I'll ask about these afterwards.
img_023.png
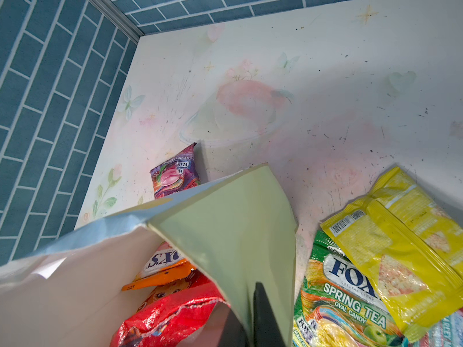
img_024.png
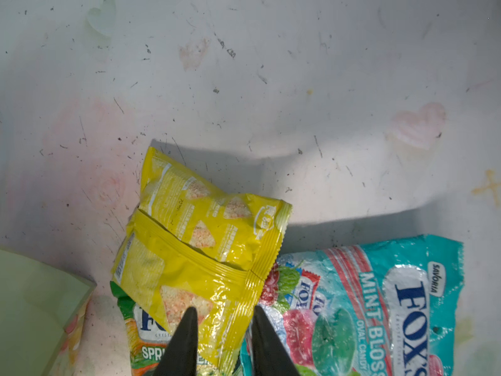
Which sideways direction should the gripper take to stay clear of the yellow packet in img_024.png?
right

